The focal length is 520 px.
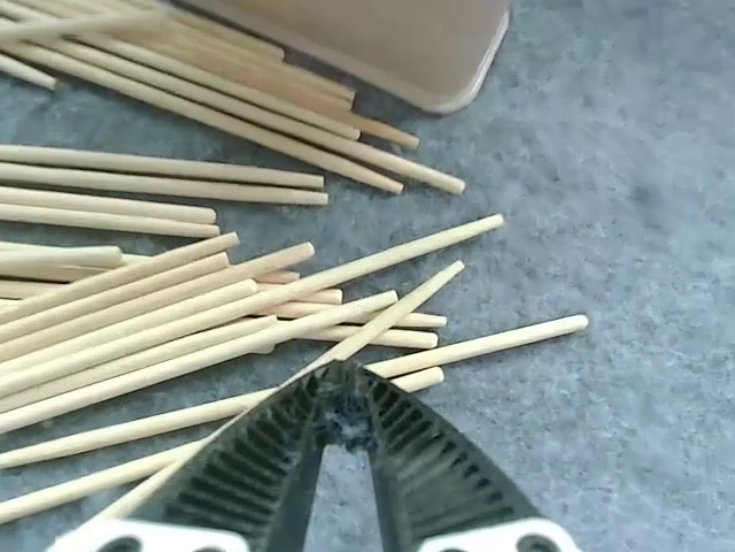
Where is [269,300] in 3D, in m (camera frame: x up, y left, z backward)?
(-0.008, 0.037, -0.169)

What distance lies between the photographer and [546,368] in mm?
185

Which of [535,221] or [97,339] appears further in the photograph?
[535,221]

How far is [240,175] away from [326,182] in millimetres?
31

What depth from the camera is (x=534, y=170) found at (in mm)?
210

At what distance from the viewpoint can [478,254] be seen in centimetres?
19.5

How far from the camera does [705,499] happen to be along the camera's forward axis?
0.177 meters

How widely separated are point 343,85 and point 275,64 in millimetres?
28

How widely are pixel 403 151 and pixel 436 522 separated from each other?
15.4cm

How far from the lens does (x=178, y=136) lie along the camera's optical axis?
0.195m

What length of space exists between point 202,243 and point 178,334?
0.031m

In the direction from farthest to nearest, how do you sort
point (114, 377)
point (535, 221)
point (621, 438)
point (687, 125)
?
point (687, 125), point (535, 221), point (621, 438), point (114, 377)

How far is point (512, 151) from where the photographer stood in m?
0.212

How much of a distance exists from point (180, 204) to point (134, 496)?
0.097 metres

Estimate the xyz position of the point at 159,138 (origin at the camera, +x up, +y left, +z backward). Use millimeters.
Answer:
(51, 83, -193)

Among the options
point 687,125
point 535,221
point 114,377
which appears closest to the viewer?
point 114,377

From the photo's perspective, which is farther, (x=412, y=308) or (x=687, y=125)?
(x=687, y=125)

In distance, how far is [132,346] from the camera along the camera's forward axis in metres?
0.161

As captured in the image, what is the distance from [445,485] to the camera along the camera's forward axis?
8.7 centimetres

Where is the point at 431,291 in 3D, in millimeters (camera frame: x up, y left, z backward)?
(-5, -18, -181)

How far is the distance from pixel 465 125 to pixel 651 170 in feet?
0.263

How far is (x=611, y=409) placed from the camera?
0.183m

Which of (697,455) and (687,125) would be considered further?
(687,125)
